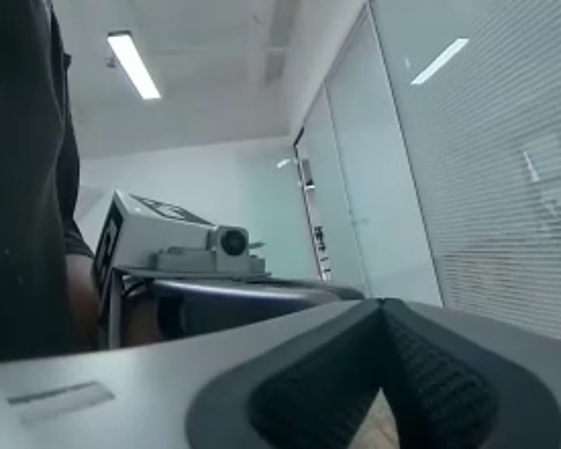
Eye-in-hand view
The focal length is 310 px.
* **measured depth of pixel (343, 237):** 282.9 centimeters
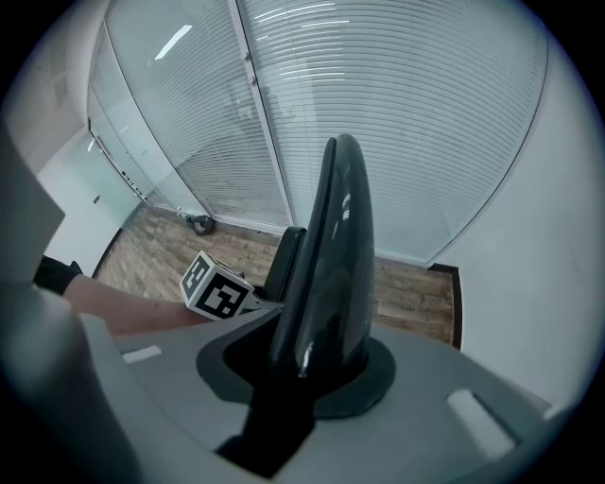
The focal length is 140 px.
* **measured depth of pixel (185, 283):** 15.6 centimeters
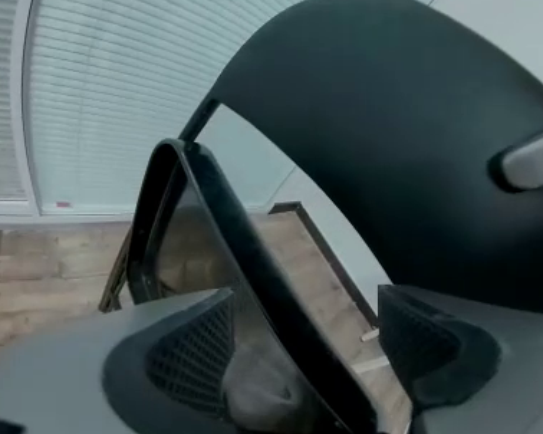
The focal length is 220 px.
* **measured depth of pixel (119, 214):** 82.3 centimeters
